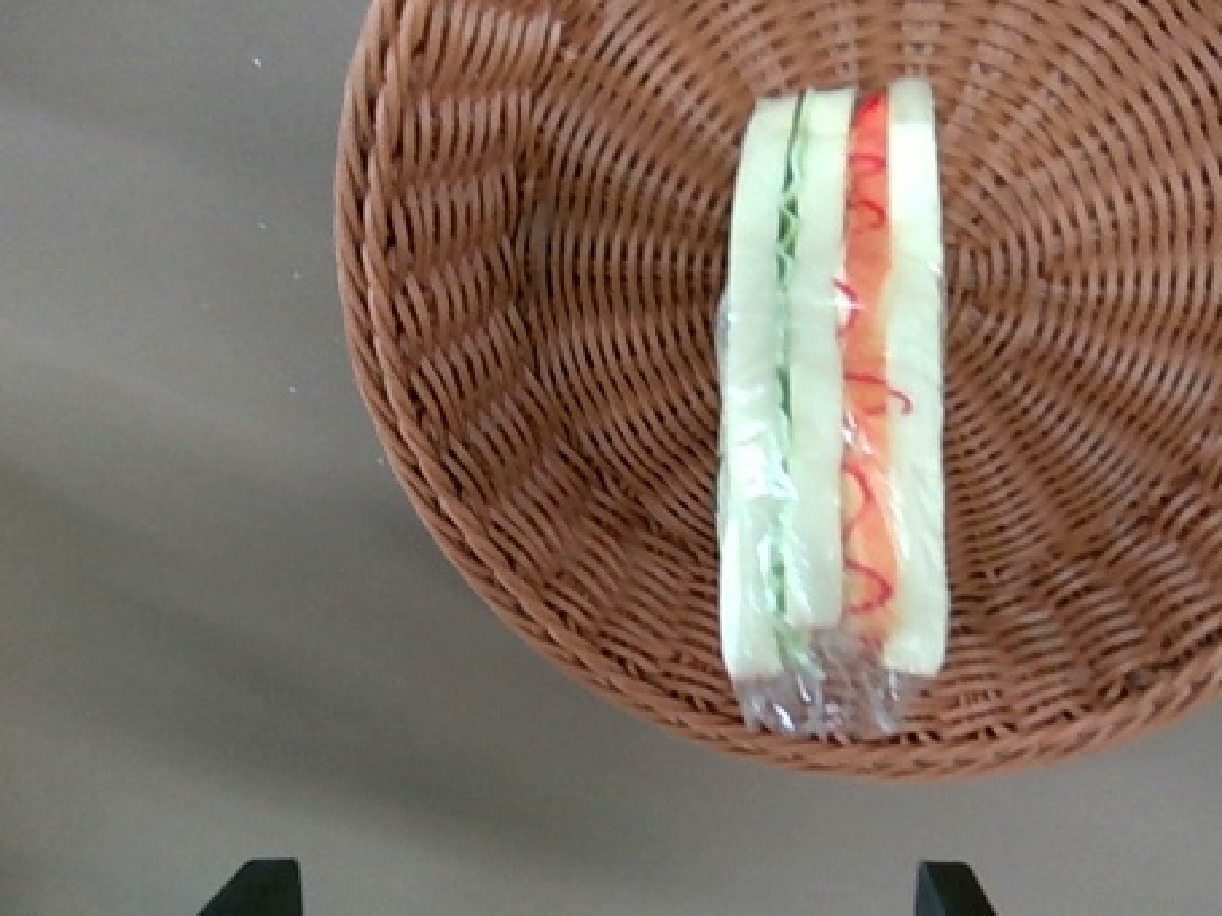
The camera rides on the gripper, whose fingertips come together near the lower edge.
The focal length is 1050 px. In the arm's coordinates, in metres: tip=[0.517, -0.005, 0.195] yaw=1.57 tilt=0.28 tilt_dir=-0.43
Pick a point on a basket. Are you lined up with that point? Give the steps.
Basket: pixel (1172, 288)
Going straight down, the gripper lands at: (720, 471)
Error right in the image: about 0.127 m
Error up in the image: about 0.060 m
Image right, in the arm's axes = (cos(yaw), sin(yaw)) = (cos(1.57), sin(1.57)) = (0.001, 1.000)
Image up, in the arm's axes = (-sin(yaw), cos(yaw)) = (-1.000, 0.001)
Move = error right * image right + error up * image up = 0.127 * (0.001, 1.000) + 0.060 * (-1.000, 0.001) = (-0.060, 0.127) m
Goal = tip + move = (0.517, -0.005) + (-0.060, 0.127) = (0.457, 0.122) m
Length of the move = sqrt((-0.060)^2 + 0.127^2) = 0.140 m
Lined up (within 0.02 m)? 0.140 >= 0.02, so no
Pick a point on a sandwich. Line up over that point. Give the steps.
Sandwich: pixel (836, 423)
Going straight down, the gripper lands at: (720, 471)
Error right in the image: about 0.033 m
Error up in the image: about 0.043 m
Image right, in the arm's axes = (cos(yaw), sin(yaw)) = (cos(1.57), sin(1.57)) = (0.001, 1.000)
Image up, in the arm's axes = (-sin(yaw), cos(yaw)) = (-1.000, 0.001)
Move = error right * image right + error up * image up = 0.033 * (0.001, 1.000) + 0.043 * (-1.000, 0.001) = (-0.043, 0.033) m
Goal = tip + move = (0.517, -0.005) + (-0.043, 0.033) = (0.474, 0.028) m
Length of the move = sqrt((-0.043)^2 + 0.033^2) = 0.054 m
Lined up already (within 0.02 m)? 0.054 >= 0.02, so no
